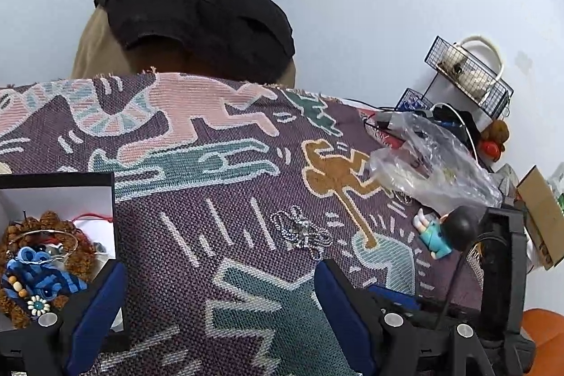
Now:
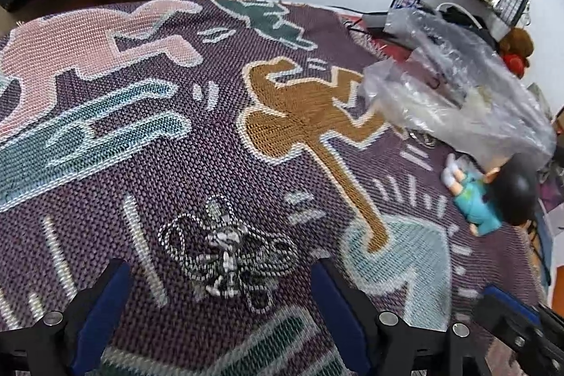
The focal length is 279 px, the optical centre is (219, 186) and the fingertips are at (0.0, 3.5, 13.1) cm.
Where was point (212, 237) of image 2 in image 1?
[294, 223]
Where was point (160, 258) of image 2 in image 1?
[271, 228]
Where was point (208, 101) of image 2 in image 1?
[286, 159]
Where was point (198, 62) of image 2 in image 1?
[277, 134]
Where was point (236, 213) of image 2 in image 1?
[304, 215]
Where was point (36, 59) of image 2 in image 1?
[175, 102]
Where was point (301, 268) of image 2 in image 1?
[333, 246]
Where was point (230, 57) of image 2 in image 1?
[294, 134]
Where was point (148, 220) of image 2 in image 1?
[264, 210]
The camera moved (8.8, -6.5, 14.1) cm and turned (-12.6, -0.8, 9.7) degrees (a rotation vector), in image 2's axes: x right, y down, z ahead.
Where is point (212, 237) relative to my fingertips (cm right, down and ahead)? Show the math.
Same point in image 1: (294, 223)
Lens distortion: small
Corrected for the turn = (294, 223) rotated by (12.6, 0.8, -9.7) degrees = (298, 148)
Parallax in y = 148 - 237 = -89 px
Pixels from centre = 148 - 186 = -38 px
Depth = (focal length * move down - pixels from centre * move ahead) / parallax = (279 * (-6.5) - (-38) * 14.1) / (-89) = (-1813.5 - (-535.8)) / (-89) = -1277.7 / (-89) = 14.4 cm
Right of the camera = (x - centre x) * depth / focal length = (212 - 219) * 14.4 / 279 = -0.4 cm
Down from the camera = (y - centre y) * depth / focal length = (237 - 186) * 14.4 / 279 = 2.6 cm
From the fingertips = (right, down, depth) - fingertips = (-0.4, 2.6, 14.4) - (0.0, 3.5, 13.1) = (-0.4, -0.9, 1.3) cm
Between the fingers? maybe
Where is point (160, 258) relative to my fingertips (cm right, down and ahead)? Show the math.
Same point in image 1: (271, 228)
Lens distortion: small
Corrected for the turn = (271, 228) rotated by (12.6, 0.8, -9.7) degrees = (276, 157)
Parallax in x = 276 - 160 = 116 px
Pixels from centre = 276 - 219 = 57 px
Depth = (focal length * move right - pixels from centre * move ahead) / parallax = (279 * 8.8 - 57 * 14.1) / 116 = (2455.2 - 803.7) / 116 = 1651.5 / 116 = 14.2 cm
Right of the camera = (x - centre x) * depth / focal length = (160 - 219) * 14.2 / 279 = -3.0 cm
Down from the camera = (y - centre y) * depth / focal length = (258 - 186) * 14.2 / 279 = 3.7 cm
From the fingertips = (right, down, depth) - fingertips = (-3.0, 3.7, 14.2) - (0.0, 3.5, 13.1) = (-3.0, 0.2, 1.1) cm
Between the fingers? maybe
